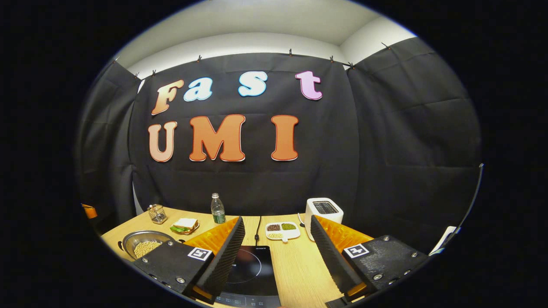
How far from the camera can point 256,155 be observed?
0.804m

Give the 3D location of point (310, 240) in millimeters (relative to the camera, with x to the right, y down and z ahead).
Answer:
(152, 404, 452)

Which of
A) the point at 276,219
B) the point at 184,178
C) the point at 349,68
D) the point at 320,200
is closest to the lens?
the point at 320,200

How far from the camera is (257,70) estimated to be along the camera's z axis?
0.812 metres

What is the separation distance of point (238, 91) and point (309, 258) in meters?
1.045

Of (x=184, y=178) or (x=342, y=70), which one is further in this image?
(x=342, y=70)

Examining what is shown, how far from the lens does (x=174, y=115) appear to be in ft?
2.408

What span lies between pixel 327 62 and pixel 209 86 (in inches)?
39.47

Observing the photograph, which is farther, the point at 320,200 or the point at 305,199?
the point at 305,199

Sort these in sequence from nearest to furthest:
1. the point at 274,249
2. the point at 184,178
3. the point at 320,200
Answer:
the point at 274,249
the point at 320,200
the point at 184,178

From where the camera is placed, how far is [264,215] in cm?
80.4

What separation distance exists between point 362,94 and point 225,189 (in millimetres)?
1212

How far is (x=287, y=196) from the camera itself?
824 mm

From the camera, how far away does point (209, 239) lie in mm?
85

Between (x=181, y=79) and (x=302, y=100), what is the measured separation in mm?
948

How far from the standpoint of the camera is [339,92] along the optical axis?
0.872m

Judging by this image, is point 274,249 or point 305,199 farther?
point 305,199

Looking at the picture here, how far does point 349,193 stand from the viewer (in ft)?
2.806

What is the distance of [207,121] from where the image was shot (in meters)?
0.763

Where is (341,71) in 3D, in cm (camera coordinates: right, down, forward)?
(56.7, -80.1, 86.9)

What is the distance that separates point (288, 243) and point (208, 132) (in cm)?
79.0

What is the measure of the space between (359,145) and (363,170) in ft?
0.664

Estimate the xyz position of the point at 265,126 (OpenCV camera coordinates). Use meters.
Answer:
(-0.053, -0.184, 0.810)
